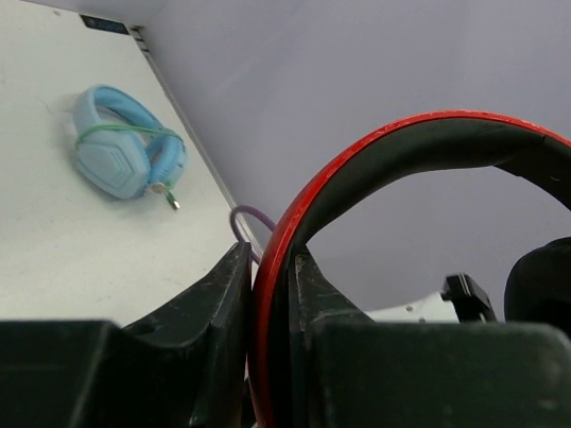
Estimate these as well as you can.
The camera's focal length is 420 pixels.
Does the right side of the frame lie nearer to the headphones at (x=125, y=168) than the left side does?
no
Cropping away the half of the image with the headphones, which half would be kept, right or left?
right
